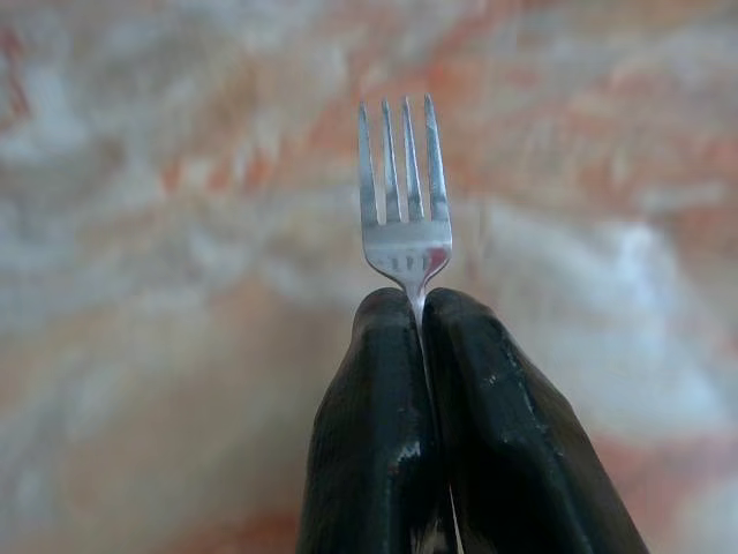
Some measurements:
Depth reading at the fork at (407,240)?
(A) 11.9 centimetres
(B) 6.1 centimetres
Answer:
A
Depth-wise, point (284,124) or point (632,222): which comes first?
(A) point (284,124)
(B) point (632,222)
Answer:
B
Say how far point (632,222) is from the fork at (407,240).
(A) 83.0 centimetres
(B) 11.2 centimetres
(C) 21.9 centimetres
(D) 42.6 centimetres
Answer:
B
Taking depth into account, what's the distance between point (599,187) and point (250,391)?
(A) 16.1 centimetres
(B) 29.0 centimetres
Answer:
A
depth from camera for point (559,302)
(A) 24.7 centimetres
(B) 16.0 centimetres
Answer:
B
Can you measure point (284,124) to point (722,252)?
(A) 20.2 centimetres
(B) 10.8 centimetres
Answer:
A
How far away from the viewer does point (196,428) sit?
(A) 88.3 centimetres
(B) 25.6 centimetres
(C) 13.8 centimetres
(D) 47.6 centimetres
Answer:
C
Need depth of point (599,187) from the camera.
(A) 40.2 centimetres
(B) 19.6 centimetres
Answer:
B
